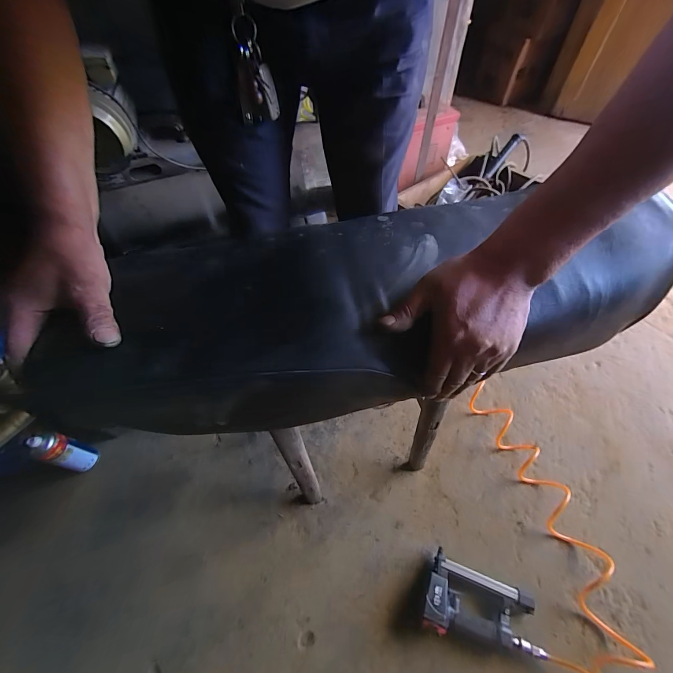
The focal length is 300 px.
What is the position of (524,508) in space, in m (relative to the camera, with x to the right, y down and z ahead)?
(0.454, 0.416, 0.733)

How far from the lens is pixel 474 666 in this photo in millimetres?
593

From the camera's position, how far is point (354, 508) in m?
0.753

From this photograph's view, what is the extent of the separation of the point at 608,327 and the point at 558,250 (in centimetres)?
17.2

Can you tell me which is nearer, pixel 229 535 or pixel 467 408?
pixel 229 535

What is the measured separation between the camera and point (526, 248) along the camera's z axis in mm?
262

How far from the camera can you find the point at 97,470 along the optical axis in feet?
2.819

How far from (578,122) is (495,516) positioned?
7.015ft

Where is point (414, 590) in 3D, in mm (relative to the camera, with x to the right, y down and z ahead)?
(172, 558, 667)

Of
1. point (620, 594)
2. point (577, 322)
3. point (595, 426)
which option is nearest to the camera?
point (577, 322)

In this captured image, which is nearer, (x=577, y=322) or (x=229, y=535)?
(x=577, y=322)

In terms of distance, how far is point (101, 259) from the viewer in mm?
297

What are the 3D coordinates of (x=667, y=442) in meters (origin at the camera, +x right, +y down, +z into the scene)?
(0.861, 0.276, 0.788)

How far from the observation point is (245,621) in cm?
64.8

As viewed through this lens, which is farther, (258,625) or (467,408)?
(467,408)

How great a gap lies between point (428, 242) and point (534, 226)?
0.354 ft

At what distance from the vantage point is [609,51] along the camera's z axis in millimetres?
1522

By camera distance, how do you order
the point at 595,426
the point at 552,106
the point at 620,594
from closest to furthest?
the point at 620,594 < the point at 595,426 < the point at 552,106

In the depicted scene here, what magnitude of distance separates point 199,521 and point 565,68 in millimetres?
2692

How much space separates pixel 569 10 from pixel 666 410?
6.887 feet

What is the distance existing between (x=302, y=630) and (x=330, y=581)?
98 mm

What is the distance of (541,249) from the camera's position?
258 millimetres

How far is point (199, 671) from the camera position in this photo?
1.981 feet
